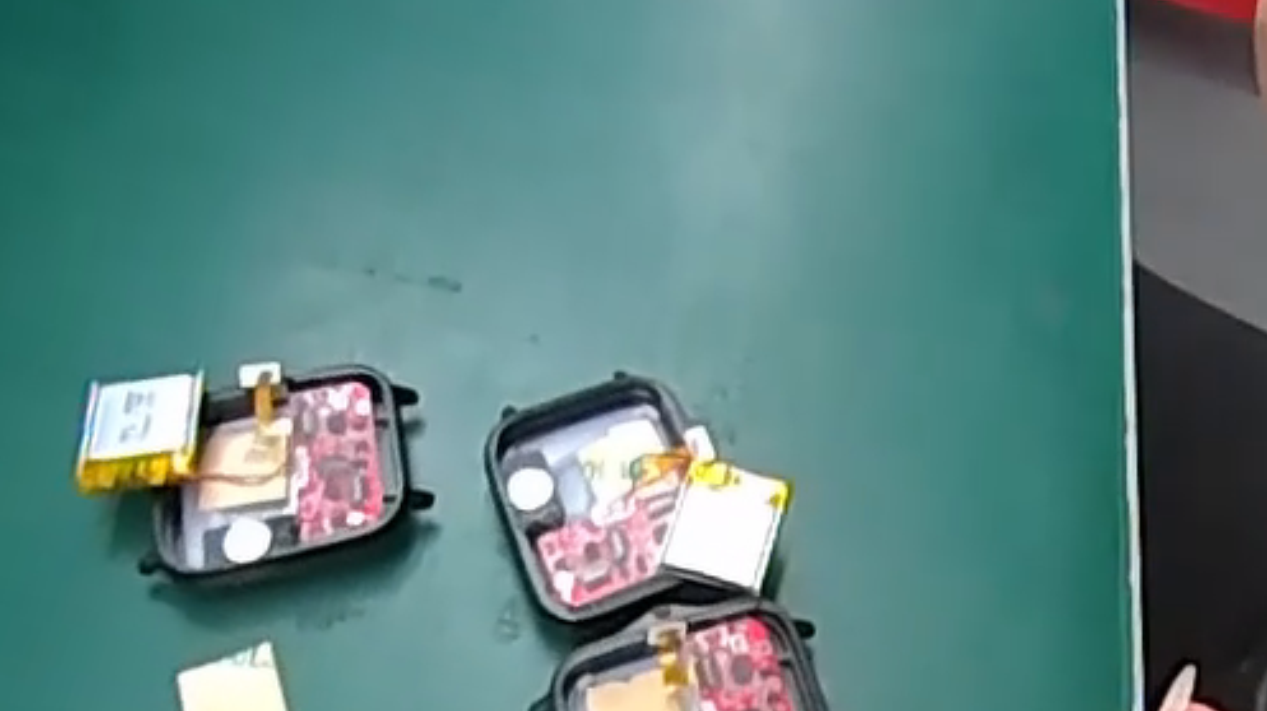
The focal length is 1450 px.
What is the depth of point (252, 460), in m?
0.254
